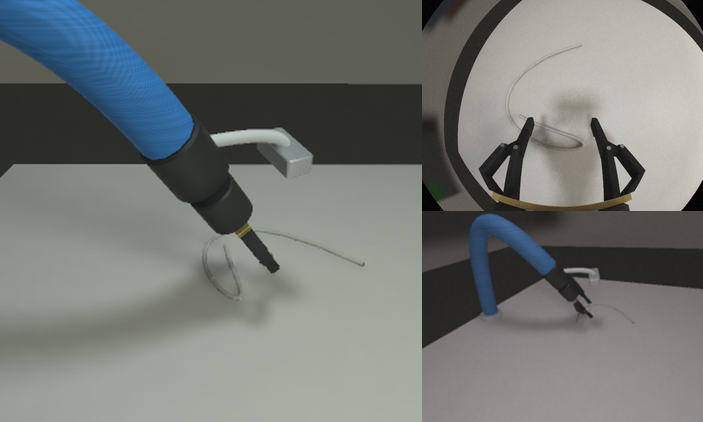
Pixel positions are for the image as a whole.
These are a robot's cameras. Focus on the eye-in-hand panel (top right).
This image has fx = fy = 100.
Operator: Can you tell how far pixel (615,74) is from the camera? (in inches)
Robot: Close to 6.2 inches.
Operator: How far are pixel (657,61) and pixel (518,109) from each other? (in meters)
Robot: approx 0.334 meters
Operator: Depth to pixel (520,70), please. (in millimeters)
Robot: About 202 millimeters.
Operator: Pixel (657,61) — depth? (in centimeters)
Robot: Pixel (657,61) sits about 13.4 centimeters away.
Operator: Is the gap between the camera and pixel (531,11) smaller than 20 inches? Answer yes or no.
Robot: Yes
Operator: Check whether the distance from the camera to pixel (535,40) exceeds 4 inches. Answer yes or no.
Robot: Yes
